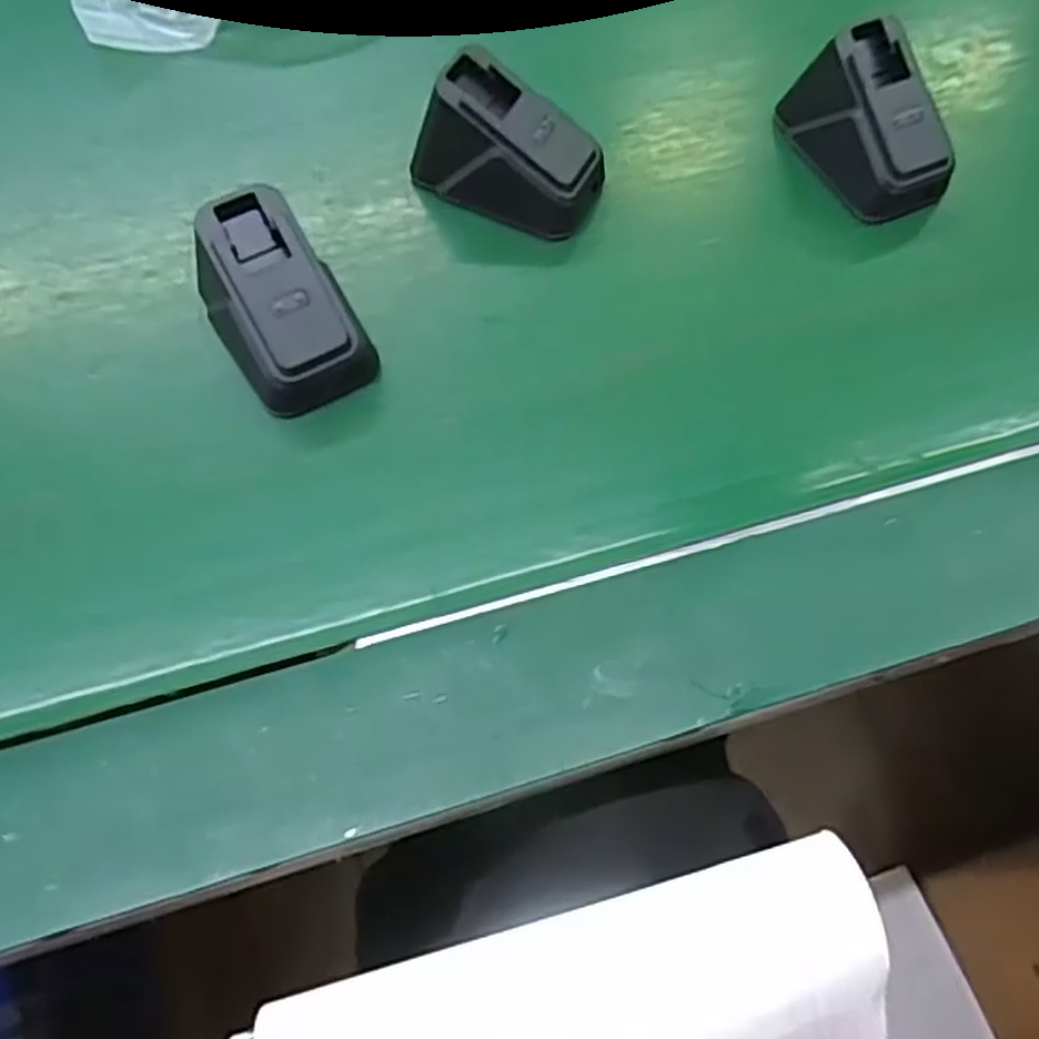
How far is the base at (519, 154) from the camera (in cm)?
31.5
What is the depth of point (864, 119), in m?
0.31
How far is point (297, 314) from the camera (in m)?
0.26
